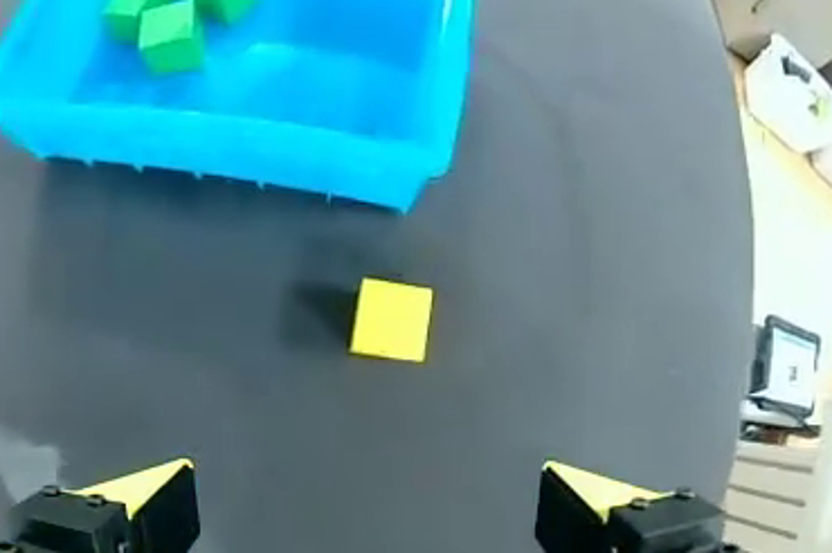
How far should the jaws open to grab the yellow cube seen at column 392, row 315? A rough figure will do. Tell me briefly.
roughly 31 mm
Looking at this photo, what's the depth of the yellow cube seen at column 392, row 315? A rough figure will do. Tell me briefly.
Depth: 198 mm.
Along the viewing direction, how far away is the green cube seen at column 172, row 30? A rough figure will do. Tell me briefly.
Roughly 204 mm.
